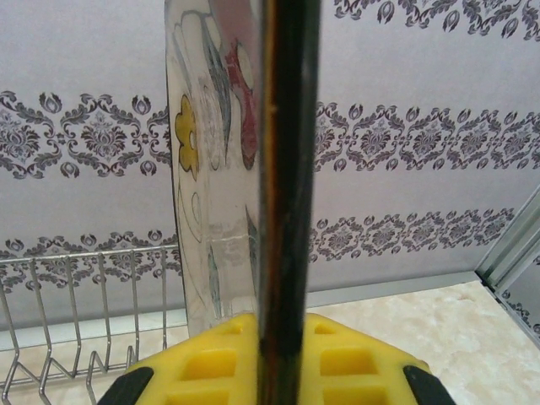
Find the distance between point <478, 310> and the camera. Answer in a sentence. The camera is separated from point <478, 310> by 432 mm.
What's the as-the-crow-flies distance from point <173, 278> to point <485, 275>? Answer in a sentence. The distance of point <173, 278> from point <485, 275> is about 460 mm.
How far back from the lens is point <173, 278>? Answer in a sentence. Point <173, 278> sits 367 mm from the camera.
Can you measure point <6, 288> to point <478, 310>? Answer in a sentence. Going straight from point <6, 288> to point <478, 310> covers 546 mm.
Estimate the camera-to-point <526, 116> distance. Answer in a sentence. Looking through the camera, point <526, 116> is about 344 mm away.
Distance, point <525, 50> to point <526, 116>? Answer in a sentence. The direct distance between point <525, 50> and point <526, 116> works out to 79 mm.
